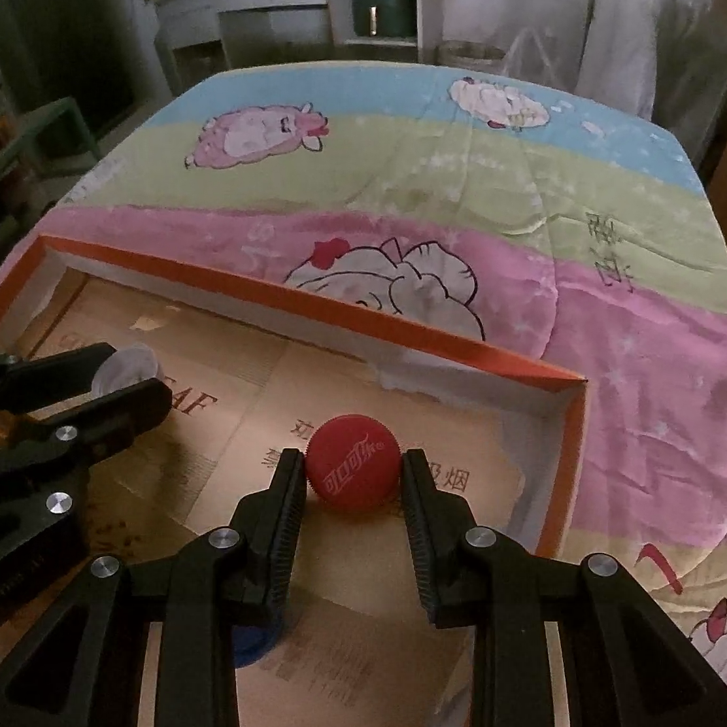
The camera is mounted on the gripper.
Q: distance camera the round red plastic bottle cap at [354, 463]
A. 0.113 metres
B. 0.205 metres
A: A. 0.113 metres
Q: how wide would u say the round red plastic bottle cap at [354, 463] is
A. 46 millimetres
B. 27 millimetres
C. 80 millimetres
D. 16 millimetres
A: B. 27 millimetres
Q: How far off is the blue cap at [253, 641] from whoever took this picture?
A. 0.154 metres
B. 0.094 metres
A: B. 0.094 metres
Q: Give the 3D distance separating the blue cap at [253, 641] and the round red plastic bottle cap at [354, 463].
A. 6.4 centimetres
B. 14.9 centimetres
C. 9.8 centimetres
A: A. 6.4 centimetres
